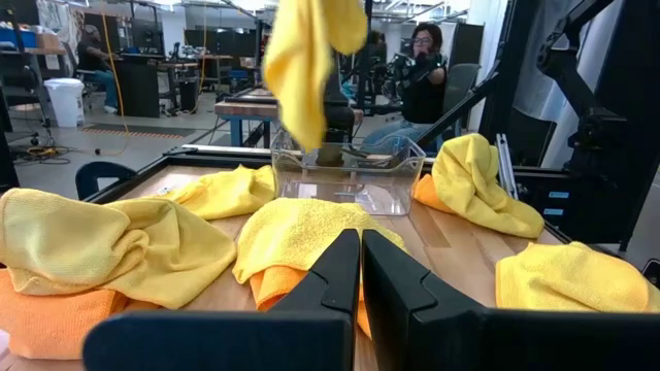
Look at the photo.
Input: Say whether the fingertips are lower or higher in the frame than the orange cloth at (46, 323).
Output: higher
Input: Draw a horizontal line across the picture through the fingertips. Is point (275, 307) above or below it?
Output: below
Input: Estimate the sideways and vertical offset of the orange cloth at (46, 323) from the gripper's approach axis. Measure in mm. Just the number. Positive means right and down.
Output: (-237, 135)
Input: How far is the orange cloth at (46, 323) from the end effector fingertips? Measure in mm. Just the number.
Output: 295
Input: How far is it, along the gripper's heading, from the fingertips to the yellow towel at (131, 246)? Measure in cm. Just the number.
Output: 19.1
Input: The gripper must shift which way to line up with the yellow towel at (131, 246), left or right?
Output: left
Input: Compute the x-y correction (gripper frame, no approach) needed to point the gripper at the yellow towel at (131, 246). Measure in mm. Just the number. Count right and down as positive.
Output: (-209, 110)
